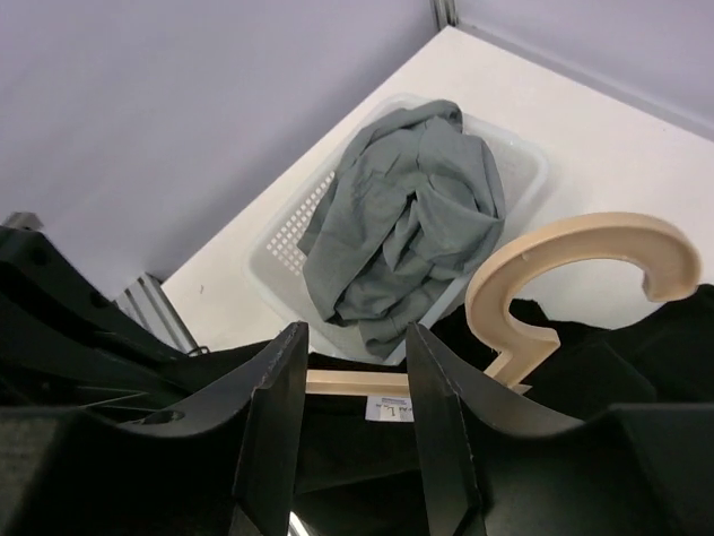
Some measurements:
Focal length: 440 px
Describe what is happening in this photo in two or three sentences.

A dark two-fingered gripper is at a light-coloured hanger with a curved hook, and black fabric is around it. Behind it, a white plastic basket holding crumpled grey cloth sits on a white surface. Plain pale panels stand along the edges of the surface.

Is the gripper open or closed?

The gripper is partly open, with a visible gap between its two fingers.

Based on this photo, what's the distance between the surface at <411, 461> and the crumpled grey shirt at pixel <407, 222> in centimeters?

Approximately 30.9cm

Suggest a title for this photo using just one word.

Laundry

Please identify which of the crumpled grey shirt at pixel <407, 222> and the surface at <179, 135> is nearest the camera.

The crumpled grey shirt at pixel <407, 222>

